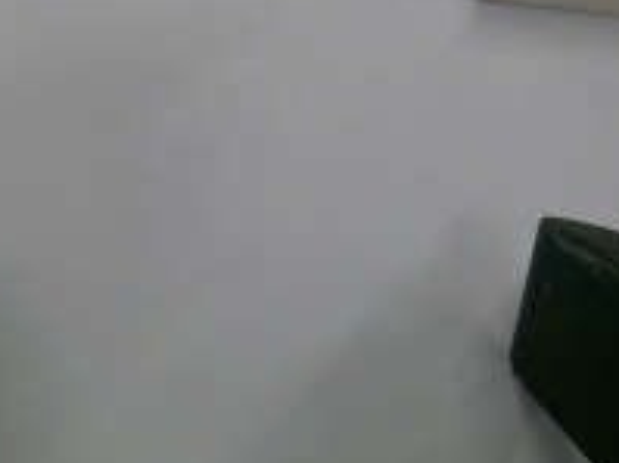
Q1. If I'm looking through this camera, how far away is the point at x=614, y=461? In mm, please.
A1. It's roughly 83 mm from the lens.

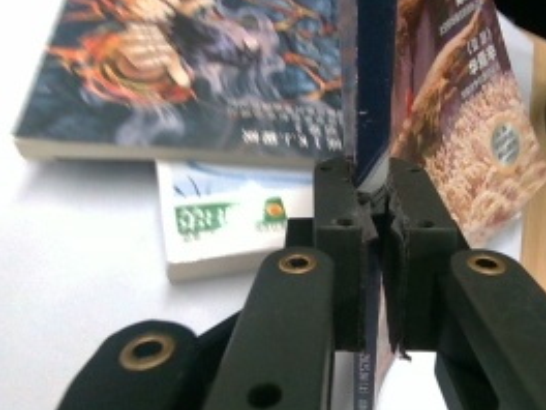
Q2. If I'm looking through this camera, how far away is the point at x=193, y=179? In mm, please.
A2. It's roughly 211 mm from the lens.

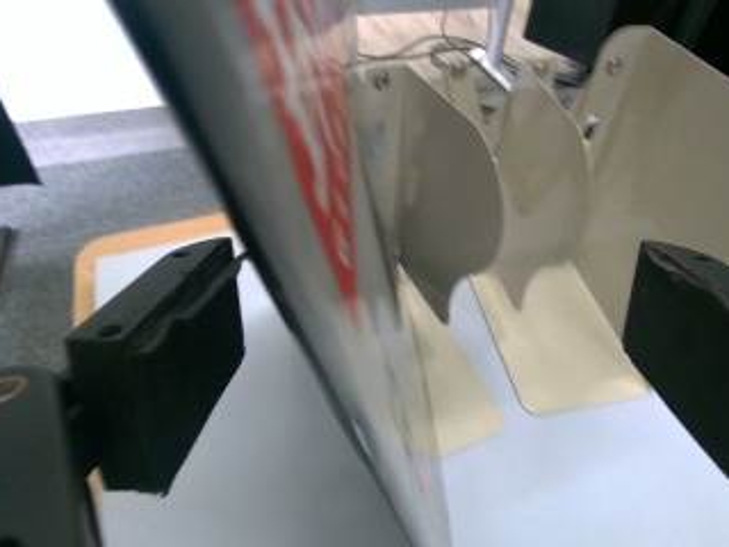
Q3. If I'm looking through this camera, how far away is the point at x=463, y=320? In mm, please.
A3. It's roughly 335 mm from the lens.

